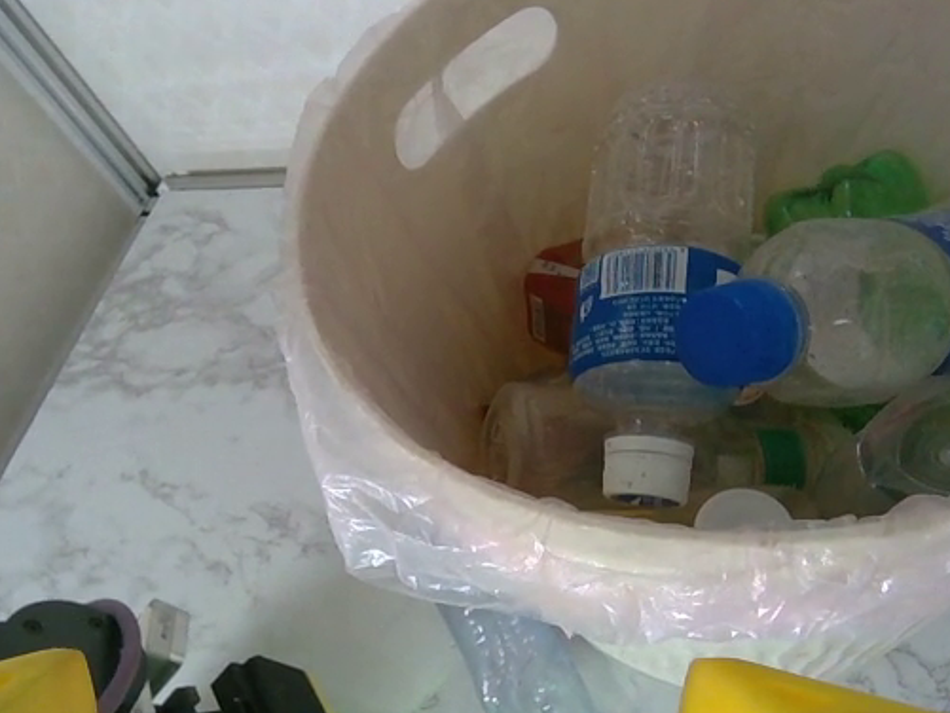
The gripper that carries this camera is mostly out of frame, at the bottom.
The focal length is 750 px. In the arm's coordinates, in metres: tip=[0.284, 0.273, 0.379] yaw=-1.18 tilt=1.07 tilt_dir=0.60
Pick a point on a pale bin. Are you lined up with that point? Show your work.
Pale bin: pixel (346, 306)
Where the gripper would land if lowered straight down: below the picture
Gap right in the picture ~ -0.050 m
Gap up in the picture ~ 0.155 m
Picture right, in the arm's axes = (cos(yaw), sin(yaw)) = (cos(-1.18), sin(-1.18)) = (0.381, -0.925)
Picture up, in the arm's axes = (-sin(yaw), cos(yaw)) = (0.925, 0.381)
Move = gap right * picture right + gap up * picture up = -0.050 * (0.381, -0.925) + 0.155 * (0.925, 0.381) = (0.124, 0.105) m
Goal = tip + move = (0.284, 0.273) + (0.124, 0.105) = (0.408, 0.378) m
Length of the move = sqrt(0.124**2 + 0.105**2) = 0.162 m
Lined up (within 0.02 m)? 0.162 >= 0.02, so no
